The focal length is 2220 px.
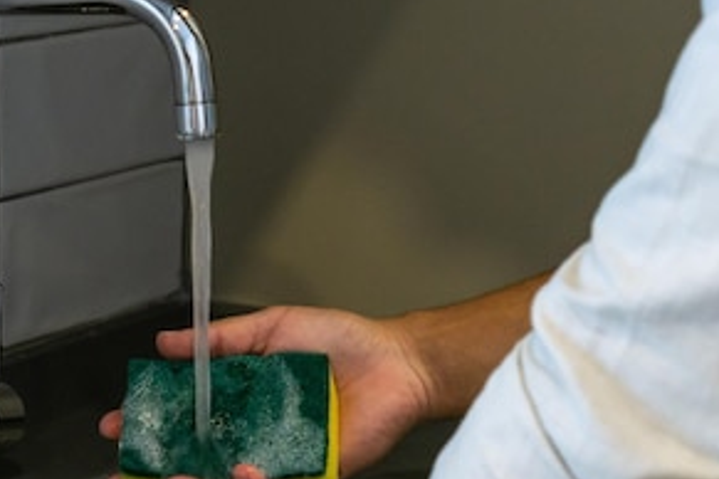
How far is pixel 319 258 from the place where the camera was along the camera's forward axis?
160cm

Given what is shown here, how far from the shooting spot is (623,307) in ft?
2.78

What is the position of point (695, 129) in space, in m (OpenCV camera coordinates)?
(0.12, -0.04, 0.83)

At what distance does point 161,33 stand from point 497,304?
0.28 meters

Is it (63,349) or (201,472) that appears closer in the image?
(201,472)

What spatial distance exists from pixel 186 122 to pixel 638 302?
360 mm

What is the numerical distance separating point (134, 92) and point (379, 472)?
0.32m

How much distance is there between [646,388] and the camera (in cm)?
85

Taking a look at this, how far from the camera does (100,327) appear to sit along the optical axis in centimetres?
154

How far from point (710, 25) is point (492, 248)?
0.70 meters

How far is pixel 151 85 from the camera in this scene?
1.57 meters

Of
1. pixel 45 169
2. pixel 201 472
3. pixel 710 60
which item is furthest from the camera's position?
pixel 45 169

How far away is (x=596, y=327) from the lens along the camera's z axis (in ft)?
2.81

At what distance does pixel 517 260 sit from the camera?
4.99 ft

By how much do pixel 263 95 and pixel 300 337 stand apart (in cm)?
33

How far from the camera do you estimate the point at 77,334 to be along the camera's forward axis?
4.97 ft

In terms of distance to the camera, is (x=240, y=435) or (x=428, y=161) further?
(x=428, y=161)

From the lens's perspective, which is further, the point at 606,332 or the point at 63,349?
the point at 63,349

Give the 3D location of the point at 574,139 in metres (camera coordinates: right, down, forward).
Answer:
(0.14, -0.07, 1.49)

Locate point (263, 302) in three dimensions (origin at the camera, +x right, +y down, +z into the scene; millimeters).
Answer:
(-71, 46, 1630)

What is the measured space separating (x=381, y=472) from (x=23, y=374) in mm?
244

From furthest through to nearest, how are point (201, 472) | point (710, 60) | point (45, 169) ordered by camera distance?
point (45, 169)
point (201, 472)
point (710, 60)

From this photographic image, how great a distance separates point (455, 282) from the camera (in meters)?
1.55
